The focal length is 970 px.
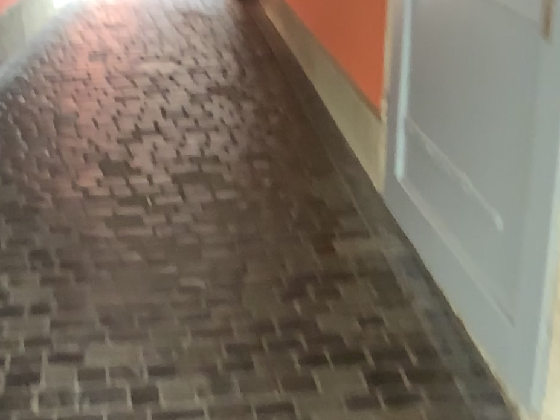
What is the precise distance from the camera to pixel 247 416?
2.39m

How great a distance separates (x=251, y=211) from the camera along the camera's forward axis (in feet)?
11.5

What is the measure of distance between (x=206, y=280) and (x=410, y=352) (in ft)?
2.26

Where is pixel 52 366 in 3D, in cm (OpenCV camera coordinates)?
(-60, 41, 255)

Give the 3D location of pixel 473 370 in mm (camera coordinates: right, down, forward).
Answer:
(494, 411, 2585)

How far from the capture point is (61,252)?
10.4 feet

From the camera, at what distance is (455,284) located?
9.20 feet

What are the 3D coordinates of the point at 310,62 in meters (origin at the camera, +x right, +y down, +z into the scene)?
(0.15, -0.73, 4.84)

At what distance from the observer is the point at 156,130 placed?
4243mm

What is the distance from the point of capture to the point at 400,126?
3313 mm

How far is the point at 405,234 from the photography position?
3.30 metres

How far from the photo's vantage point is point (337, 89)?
434 centimetres

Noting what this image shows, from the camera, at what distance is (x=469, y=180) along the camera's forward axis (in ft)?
8.69
